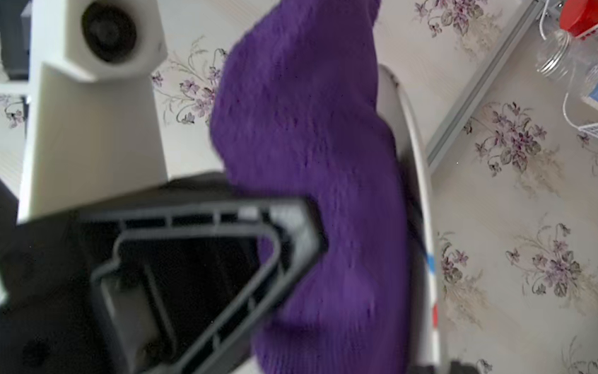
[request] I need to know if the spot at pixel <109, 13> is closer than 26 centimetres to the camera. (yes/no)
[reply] yes
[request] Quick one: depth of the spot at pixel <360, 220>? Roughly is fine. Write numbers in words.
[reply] twelve centimetres
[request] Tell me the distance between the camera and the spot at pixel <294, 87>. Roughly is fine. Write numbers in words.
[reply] fourteen centimetres
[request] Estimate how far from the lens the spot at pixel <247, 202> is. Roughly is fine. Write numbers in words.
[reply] fifteen centimetres
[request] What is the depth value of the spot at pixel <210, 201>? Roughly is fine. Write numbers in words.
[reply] fifteen centimetres
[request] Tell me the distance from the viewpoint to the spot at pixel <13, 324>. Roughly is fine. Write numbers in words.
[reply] sixteen centimetres
